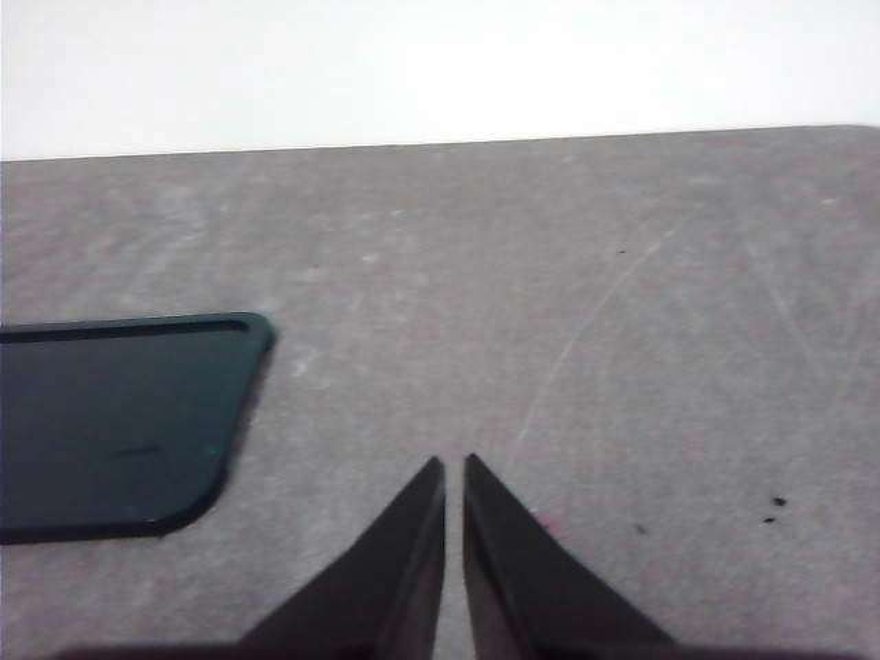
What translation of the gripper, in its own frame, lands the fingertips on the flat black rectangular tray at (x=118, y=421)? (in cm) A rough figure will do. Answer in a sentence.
The gripper should go 17 cm to the left, 8 cm down and 17 cm forward.
